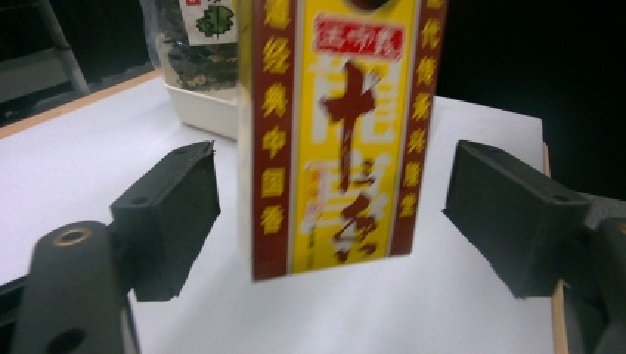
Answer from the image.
Prompt: In this picture, how far from the camera is point column 248, row 317?
Response: I'd estimate 18.8 centimetres.

Prompt: In this picture, how far from the camera is point column 225, row 208?
Response: I'd estimate 26.0 centimetres.

Prompt: In this picture, how far from the camera is point column 281, row 34?
Response: I'd estimate 7.8 centimetres.

Prompt: In this picture, how far from the camera is point column 2, row 213?
Response: I'd estimate 25.2 centimetres.

Prompt: In this picture, how far from the camera is point column 359, row 236?
Response: I'd estimate 10.1 centimetres.

Prompt: In this picture, how far from the camera is point column 2, row 196?
Response: I'd estimate 26.6 centimetres.

Prompt: How much distance separates the camera from point column 172, row 171?
Response: It's 8.4 centimetres away.

